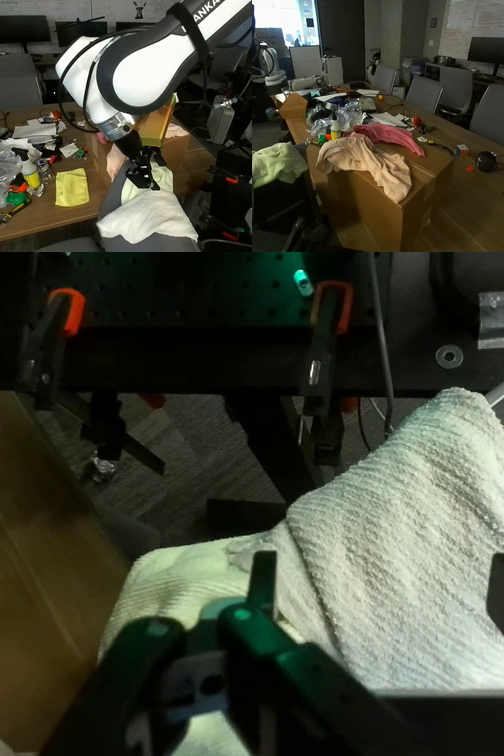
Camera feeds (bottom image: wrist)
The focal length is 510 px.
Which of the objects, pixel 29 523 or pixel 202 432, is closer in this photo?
pixel 29 523

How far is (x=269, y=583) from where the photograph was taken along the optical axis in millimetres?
139

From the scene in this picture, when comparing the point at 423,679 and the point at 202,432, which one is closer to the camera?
the point at 423,679

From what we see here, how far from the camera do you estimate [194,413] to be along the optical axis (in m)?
1.559

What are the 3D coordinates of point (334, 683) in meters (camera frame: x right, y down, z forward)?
(0.014, 0.031, 0.088)

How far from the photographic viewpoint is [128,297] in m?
0.441

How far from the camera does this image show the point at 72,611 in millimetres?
686

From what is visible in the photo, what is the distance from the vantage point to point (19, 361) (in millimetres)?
463

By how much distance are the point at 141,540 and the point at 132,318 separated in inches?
37.17

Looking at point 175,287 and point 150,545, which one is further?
point 150,545

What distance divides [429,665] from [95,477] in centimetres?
142.6

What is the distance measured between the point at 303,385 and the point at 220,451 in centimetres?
116.5

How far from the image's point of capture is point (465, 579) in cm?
24.9

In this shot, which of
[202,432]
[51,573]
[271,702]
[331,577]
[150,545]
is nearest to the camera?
[271,702]

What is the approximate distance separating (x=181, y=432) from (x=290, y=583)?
1.341 m

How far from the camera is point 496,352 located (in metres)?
0.364

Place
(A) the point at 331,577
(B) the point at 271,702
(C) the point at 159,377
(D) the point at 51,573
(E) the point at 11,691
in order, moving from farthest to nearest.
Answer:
(D) the point at 51,573
(E) the point at 11,691
(C) the point at 159,377
(A) the point at 331,577
(B) the point at 271,702

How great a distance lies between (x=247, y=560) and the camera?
26.1 centimetres

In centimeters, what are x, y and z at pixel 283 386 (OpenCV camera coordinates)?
(2.5, -9.1, 39.9)

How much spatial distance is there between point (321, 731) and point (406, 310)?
0.376 meters

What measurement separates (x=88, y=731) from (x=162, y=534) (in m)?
1.414

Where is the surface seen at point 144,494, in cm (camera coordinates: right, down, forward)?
(-31.1, -2.5, 152.9)

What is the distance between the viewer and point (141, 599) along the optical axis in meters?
0.260
